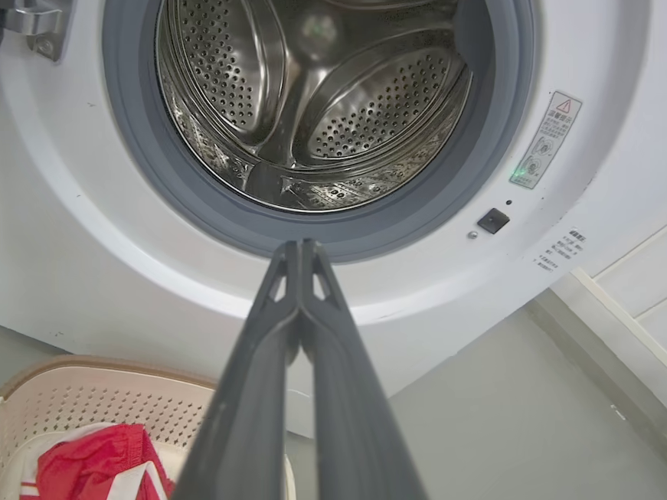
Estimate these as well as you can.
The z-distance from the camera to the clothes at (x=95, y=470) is 39 centimetres.
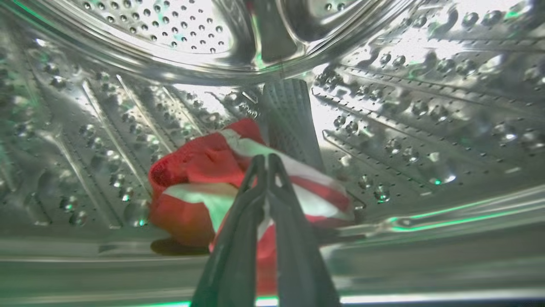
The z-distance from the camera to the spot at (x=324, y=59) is 31 centimetres.
